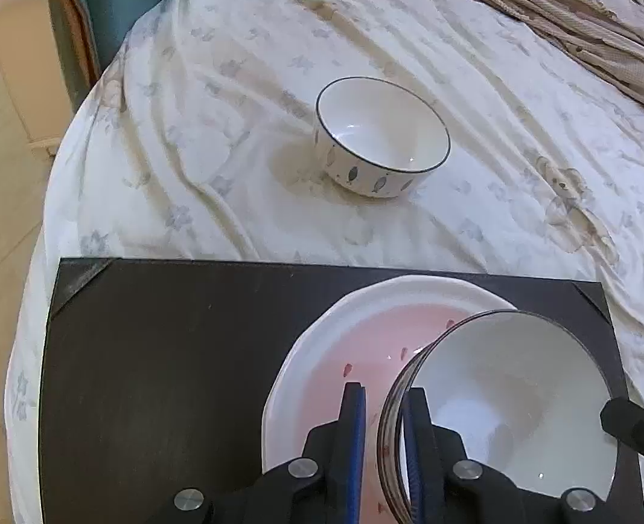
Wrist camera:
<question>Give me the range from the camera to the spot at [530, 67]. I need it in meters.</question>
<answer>0.477 m</answer>
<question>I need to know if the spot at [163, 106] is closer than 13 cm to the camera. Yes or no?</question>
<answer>no</answer>
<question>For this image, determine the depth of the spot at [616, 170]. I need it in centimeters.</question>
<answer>39.5 cm</answer>
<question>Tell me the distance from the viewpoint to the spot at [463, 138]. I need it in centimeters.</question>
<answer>36.0 cm</answer>
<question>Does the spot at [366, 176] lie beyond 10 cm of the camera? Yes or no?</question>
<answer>yes</answer>
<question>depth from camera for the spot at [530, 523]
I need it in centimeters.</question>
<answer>5.5 cm</answer>
